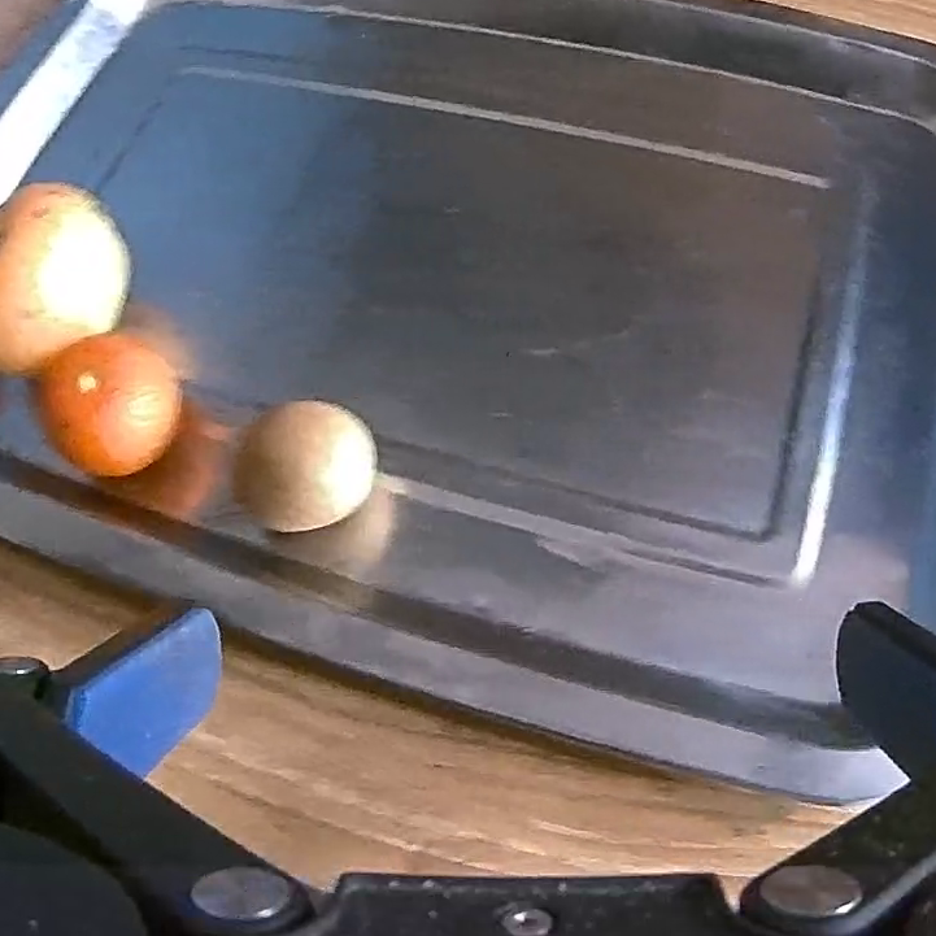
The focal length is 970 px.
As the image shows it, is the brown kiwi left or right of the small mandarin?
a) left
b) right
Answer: b)
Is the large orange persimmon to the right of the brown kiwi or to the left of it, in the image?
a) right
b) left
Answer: b)
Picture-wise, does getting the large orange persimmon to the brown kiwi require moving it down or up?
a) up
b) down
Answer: b)
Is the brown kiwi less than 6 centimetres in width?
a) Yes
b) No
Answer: a)
